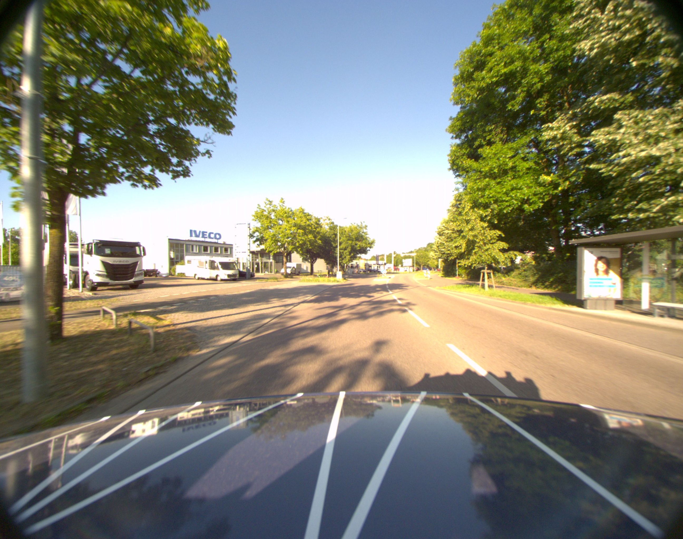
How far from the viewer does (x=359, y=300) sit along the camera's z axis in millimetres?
12730

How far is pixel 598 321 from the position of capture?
7.16m

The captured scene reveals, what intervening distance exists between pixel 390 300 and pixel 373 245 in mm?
51016

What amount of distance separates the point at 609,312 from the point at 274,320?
453 inches

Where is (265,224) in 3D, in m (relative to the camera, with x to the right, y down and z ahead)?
(-9.90, -6.11, 30.63)

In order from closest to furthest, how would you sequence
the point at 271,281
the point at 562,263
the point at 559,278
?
the point at 559,278 < the point at 562,263 < the point at 271,281

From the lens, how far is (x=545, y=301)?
10.7 m

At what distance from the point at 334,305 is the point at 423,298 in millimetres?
5669

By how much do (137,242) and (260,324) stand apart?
50.4 feet

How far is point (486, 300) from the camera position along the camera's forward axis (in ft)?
41.2

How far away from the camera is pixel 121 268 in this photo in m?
15.5

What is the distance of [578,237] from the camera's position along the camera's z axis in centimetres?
1556

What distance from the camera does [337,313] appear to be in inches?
354

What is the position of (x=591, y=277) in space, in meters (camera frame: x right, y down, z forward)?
(8.56, 0.16, 8.25)

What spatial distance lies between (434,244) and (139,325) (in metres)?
35.1

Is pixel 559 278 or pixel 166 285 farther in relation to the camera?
pixel 166 285

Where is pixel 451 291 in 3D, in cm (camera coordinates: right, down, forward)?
(759, 137, 1670)

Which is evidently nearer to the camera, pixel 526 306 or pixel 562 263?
pixel 526 306

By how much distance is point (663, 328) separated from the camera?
20.4ft

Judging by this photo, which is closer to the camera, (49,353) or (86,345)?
(49,353)

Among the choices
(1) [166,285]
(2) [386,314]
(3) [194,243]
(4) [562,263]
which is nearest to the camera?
(2) [386,314]

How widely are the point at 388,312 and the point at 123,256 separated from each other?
1756cm

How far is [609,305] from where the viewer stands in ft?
27.2
